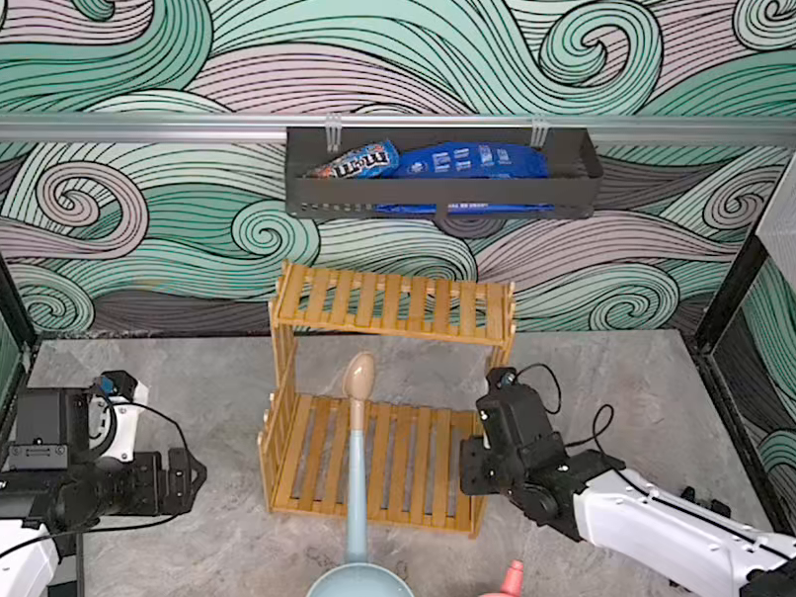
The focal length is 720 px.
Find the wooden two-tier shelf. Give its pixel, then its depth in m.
(421, 352), 1.226 m
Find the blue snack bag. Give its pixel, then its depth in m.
(438, 158), 0.943 m
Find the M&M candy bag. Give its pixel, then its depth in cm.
(378, 160), 93.4 cm
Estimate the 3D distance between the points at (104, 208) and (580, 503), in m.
0.820
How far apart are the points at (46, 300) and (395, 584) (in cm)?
82.8
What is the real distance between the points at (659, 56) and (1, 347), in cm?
107.4
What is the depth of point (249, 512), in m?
1.013
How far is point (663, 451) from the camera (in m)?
1.083
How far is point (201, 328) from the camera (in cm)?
126.1
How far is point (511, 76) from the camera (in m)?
0.936
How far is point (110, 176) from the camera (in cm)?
105.3
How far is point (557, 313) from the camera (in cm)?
124.0
